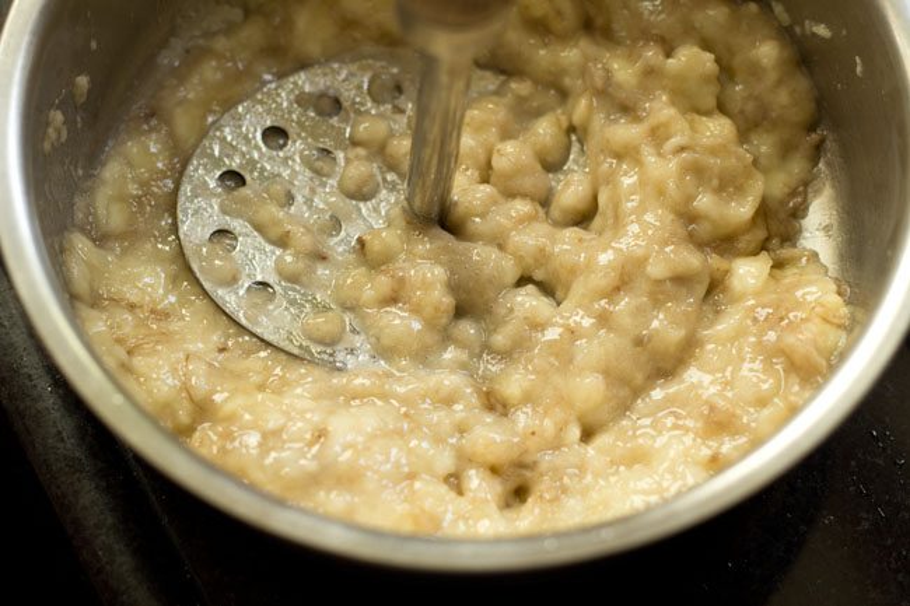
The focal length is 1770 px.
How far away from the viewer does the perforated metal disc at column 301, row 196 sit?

about 39.3 centimeters

